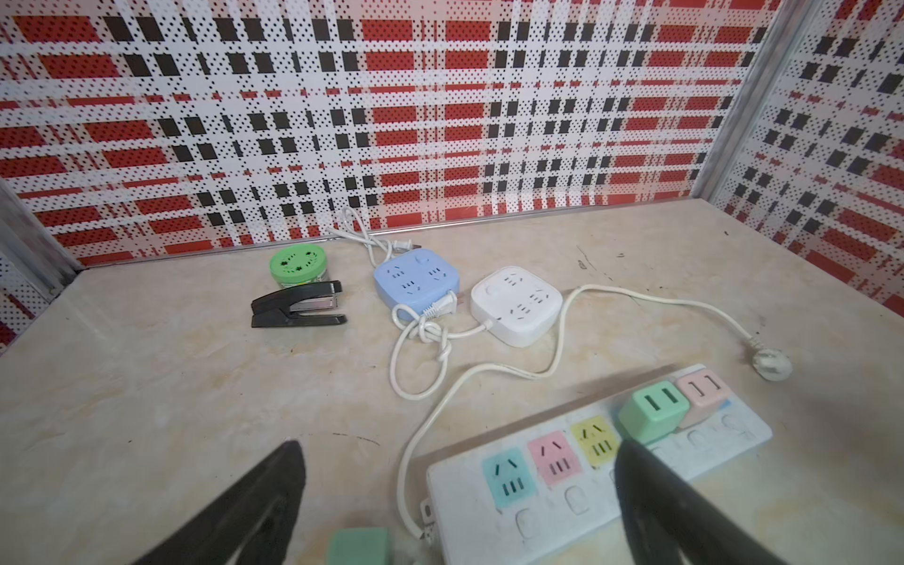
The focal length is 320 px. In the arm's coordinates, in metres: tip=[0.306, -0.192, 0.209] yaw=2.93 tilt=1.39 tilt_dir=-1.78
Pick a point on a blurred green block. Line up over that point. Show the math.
Blurred green block: at (359, 545)
Where the gripper would land: below the picture
Error right in the picture ≈ -0.063 m
Error up in the picture ≈ 0.028 m
Picture right, in the arm's axes = (cos(yaw), sin(yaw)) = (cos(2.93), sin(2.93)) = (-0.978, 0.210)
Picture up, in the arm's axes = (-sin(yaw), cos(yaw)) = (-0.210, -0.978)
Move = error right × picture right + error up × picture up = -0.063 × (-0.978, 0.210) + 0.028 × (-0.210, -0.978) = (0.056, -0.041) m
New position = tip + move = (0.306, -0.192) + (0.056, -0.041) = (0.362, -0.233) m
Length of the move = √(0.056² + (-0.041)²) = 0.069 m
Already lined up (within 0.02 m)? 0.069 ≥ 0.02, so no
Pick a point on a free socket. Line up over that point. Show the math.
Free socket: at (509, 477)
Where the gripper would land: below the picture
Error right in the picture ≈ 0.045 m
Error up in the picture ≈ 0.068 m
Picture right, in the arm's axes = (cos(yaw), sin(yaw)) = (cos(2.93), sin(2.93)) = (-0.978, 0.210)
Picture up, in the arm's axes = (-sin(yaw), cos(yaw)) = (-0.210, -0.978)
Move = error right × picture right + error up × picture up = 0.045 × (-0.978, 0.210) + 0.068 × (-0.210, -0.978) = (-0.058, -0.057) m
New position = tip + move = (0.306, -0.192) + (-0.058, -0.057) = (0.248, -0.249) m
Length of the move = √((-0.058)² + (-0.057)²) = 0.081 m
Already lined up (within 0.02 m)? 0.081 ≥ 0.02, so no
